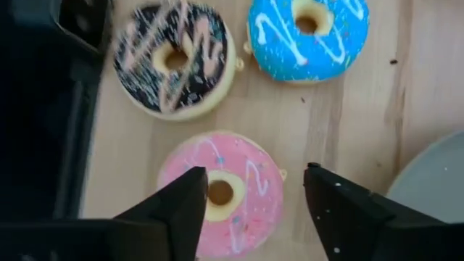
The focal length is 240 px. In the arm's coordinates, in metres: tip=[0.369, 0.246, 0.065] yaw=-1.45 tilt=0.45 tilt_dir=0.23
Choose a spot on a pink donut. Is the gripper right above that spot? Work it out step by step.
Pink donut: pixel (221, 191)
Spot straight below the gripper: (253, 167)
Gap right in the image: about -0.021 m
Gap up in the image: about -0.017 m
Image right, in the arm's axes = (cos(yaw), sin(yaw)) = (cos(-1.45), sin(-1.45)) = (0.121, -0.993)
Image up, in the arm's axes = (-sin(yaw), cos(yaw)) = (0.993, 0.121)
Move = gap right * image right + gap up * image up = -0.021 * (0.121, -0.993) + (-0.017) * (0.993, 0.121) = (-0.019, 0.019) m
Goal = tip + move = (0.369, 0.246) + (-0.019, 0.019) = (0.350, 0.265) m
Distance to move = sqrt((-0.019)^2 + 0.019^2) = 0.027 m
Lined up (within 0.02 m)? 0.027 >= 0.02, so no
